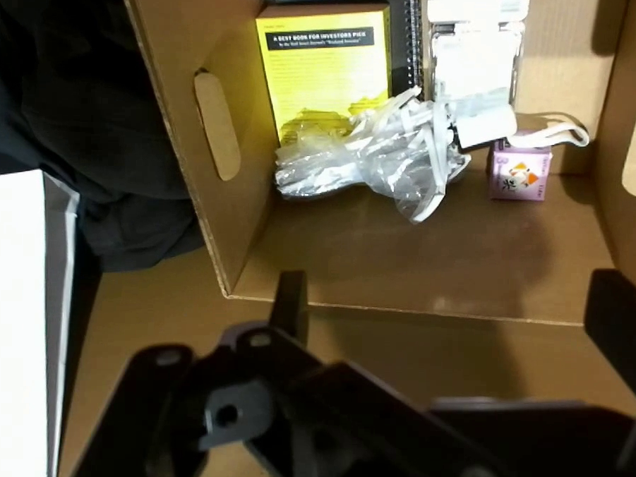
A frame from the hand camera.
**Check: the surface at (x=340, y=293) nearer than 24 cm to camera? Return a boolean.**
False

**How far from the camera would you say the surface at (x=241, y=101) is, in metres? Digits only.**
0.544

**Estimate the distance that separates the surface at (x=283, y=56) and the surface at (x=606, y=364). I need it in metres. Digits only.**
0.455

